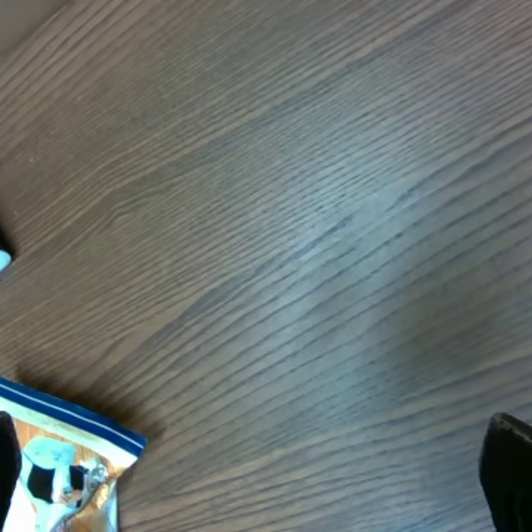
remaining gripper advance to the packet (cm) = 17.6
left-right and up-down from the tool axis to the packet (cm; count right and down as positive) = -11.6, 18.4
